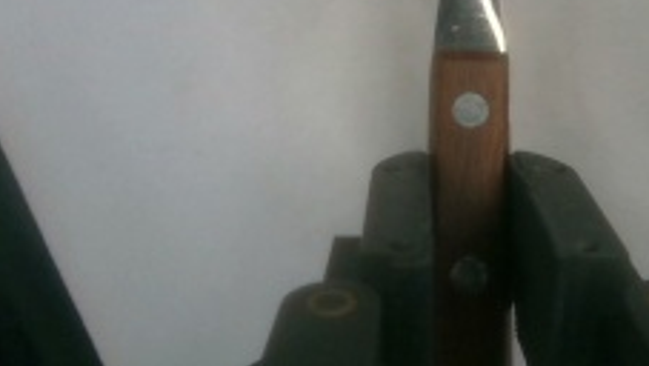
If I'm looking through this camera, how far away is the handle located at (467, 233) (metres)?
0.09 m.
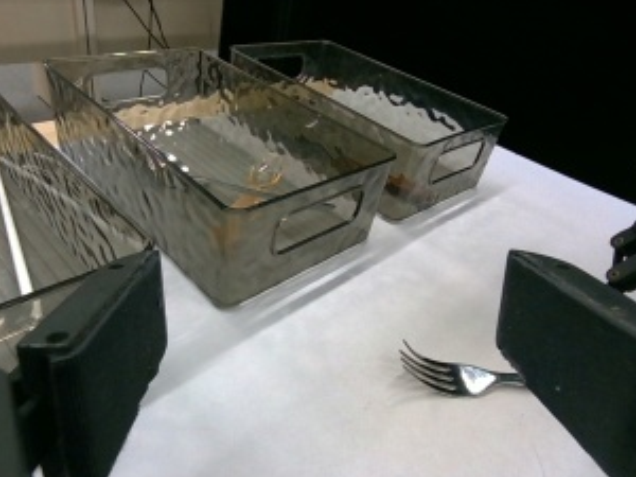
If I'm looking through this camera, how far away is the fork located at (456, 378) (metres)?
0.28 m.
